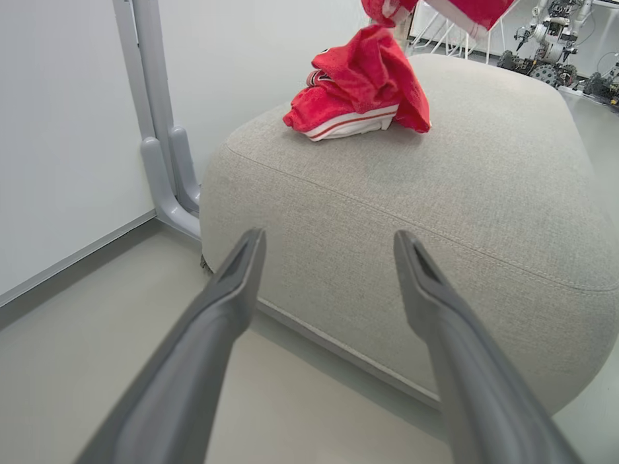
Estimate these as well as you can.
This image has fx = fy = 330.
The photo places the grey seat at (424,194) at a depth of 36.4 cm.
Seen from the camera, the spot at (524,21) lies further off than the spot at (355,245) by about 254.9 cm.
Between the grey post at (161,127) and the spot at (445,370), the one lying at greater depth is the grey post at (161,127).
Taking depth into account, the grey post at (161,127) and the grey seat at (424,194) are 54.3 cm apart.
